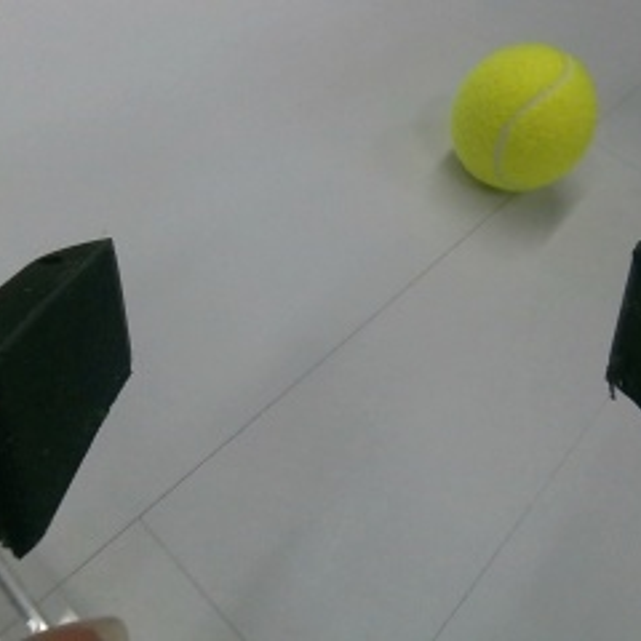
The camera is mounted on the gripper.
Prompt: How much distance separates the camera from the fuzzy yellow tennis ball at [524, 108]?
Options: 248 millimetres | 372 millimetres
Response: 248 millimetres

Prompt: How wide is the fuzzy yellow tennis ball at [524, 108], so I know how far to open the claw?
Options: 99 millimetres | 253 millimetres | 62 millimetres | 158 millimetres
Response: 62 millimetres

